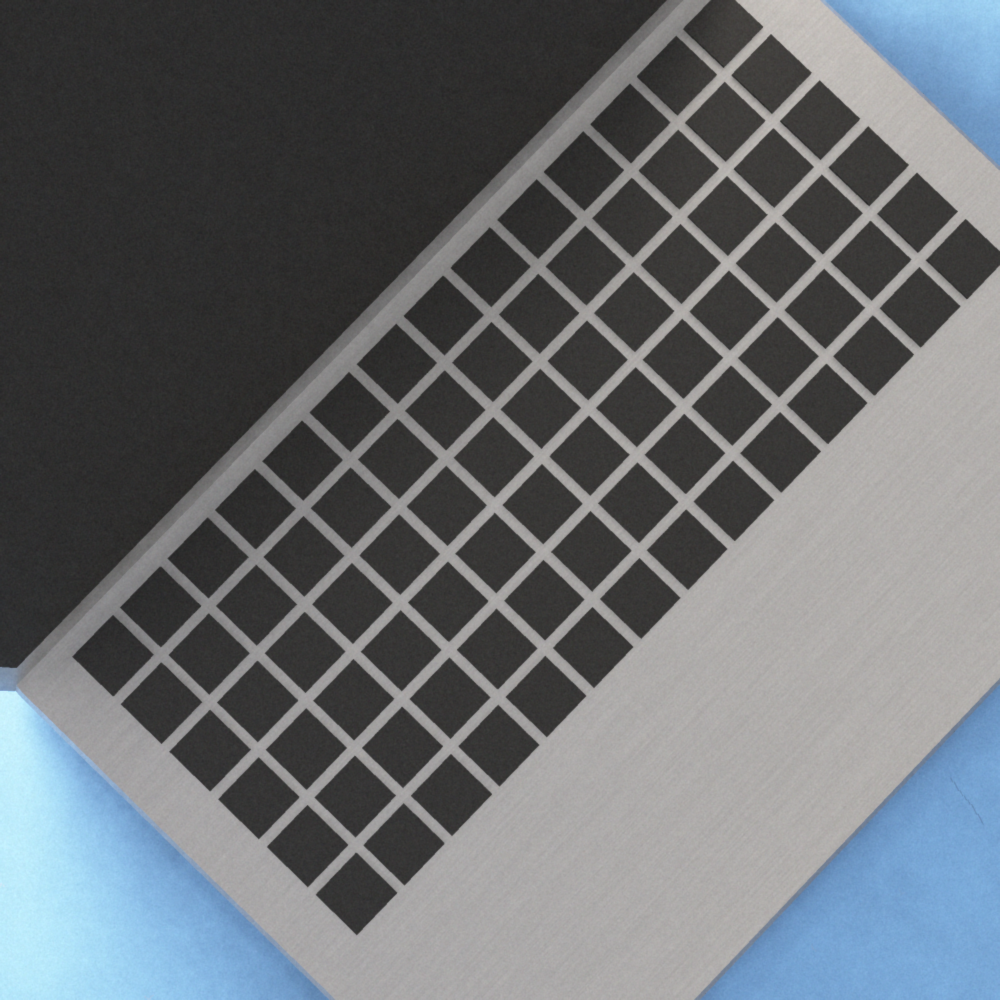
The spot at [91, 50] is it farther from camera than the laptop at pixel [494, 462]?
no
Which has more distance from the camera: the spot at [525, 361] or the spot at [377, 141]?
spot at [525, 361]
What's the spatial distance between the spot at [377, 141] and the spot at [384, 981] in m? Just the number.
0.223
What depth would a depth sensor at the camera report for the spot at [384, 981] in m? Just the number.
0.319
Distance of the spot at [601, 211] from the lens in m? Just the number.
0.324
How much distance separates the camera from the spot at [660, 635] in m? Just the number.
0.322
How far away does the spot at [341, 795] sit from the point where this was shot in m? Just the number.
0.320
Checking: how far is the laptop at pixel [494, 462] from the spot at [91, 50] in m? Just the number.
0.166
